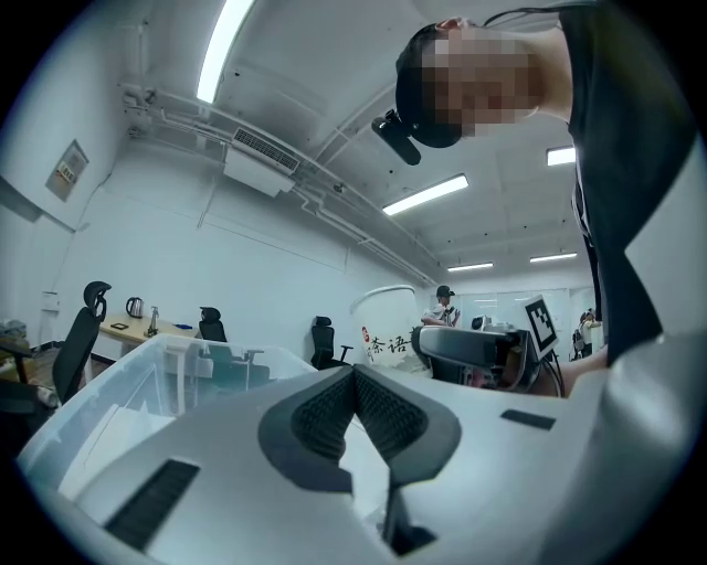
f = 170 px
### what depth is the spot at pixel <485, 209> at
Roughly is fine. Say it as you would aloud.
two hundred eighty-three centimetres

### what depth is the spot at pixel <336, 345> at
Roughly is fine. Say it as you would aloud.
three hundred four centimetres

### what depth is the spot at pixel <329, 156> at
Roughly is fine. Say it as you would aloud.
two hundred twelve centimetres

